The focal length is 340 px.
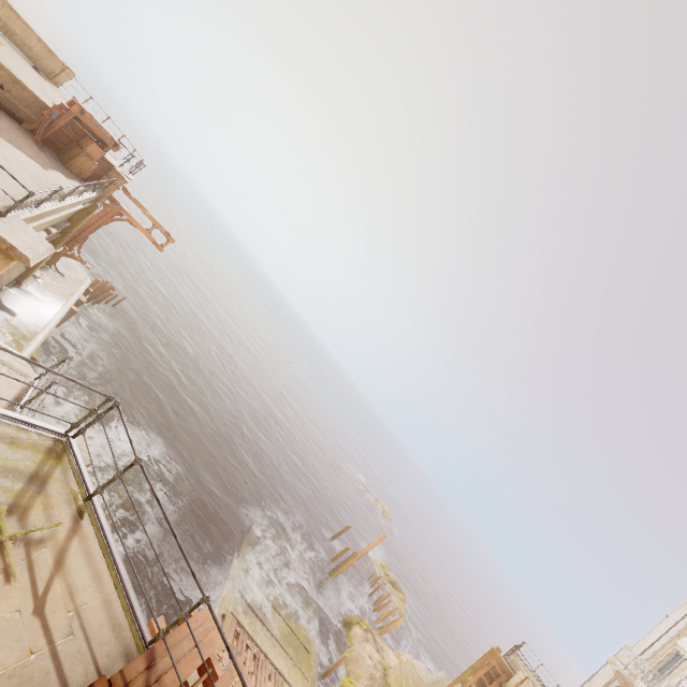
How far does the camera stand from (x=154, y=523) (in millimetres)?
16562

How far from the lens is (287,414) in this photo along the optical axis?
54906 mm

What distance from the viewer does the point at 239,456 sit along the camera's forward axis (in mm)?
29984

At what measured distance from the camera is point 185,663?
4715 millimetres

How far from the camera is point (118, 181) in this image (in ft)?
52.7

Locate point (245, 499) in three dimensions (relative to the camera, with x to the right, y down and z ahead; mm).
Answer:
(-7376, 11730, 25797)

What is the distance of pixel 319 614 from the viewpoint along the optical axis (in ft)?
78.2

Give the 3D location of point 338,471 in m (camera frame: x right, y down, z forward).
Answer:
(-0.83, 21.96, 58.81)

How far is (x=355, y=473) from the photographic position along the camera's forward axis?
66375mm

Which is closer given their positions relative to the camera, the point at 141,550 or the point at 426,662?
the point at 141,550

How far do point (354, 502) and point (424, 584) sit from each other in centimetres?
1908

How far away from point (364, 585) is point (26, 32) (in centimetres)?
4532

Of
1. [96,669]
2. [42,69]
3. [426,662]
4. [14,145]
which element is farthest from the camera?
[426,662]

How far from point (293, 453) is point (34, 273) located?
3303 centimetres

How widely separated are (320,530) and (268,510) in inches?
353

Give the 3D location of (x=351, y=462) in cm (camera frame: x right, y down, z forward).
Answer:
(178, 2629, 7612)

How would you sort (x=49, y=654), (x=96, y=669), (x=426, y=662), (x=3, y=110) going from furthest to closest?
(x=426, y=662) > (x=3, y=110) > (x=96, y=669) > (x=49, y=654)

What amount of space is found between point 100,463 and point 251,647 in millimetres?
10594

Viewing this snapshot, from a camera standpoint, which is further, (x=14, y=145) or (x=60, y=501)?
(x=14, y=145)

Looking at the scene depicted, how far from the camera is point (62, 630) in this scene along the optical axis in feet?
12.8

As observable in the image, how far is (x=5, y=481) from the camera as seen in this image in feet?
14.6

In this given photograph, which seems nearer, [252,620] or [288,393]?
[252,620]

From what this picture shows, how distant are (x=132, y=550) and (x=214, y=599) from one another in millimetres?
4566
